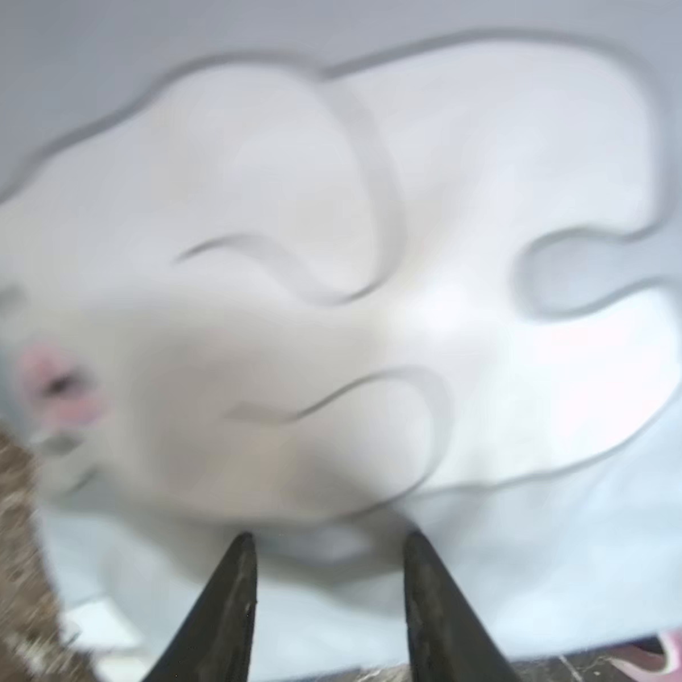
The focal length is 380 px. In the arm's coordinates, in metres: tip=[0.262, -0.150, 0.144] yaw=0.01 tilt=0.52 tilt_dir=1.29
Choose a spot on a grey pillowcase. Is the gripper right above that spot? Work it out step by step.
Grey pillowcase: pixel (377, 236)
Going straight down, the gripper lands at: (326, 540)
Gap right in the picture ≈ 0.009 m
Gap up in the picture ≈ 0.071 m
Picture right, in the arm's axes = (cos(yaw), sin(yaw)) = (cos(0.01), sin(0.01)) = (1.000, 0.010)
Picture up, in the arm's axes = (-sin(yaw), cos(yaw)) = (-0.010, 1.000)
Move = gap right × picture right + gap up × picture up = 0.009 × (1.000, 0.010) + 0.071 × (-0.010, 1.000) = (0.008, 0.071) m
Goal = tip + move = (0.262, -0.150) + (0.008, 0.071) = (0.270, -0.079) m
Length of the move = √(0.008² + 0.071²) = 0.071 m
Lined up (within 0.02 m)? 0.071 ≥ 0.02, so no
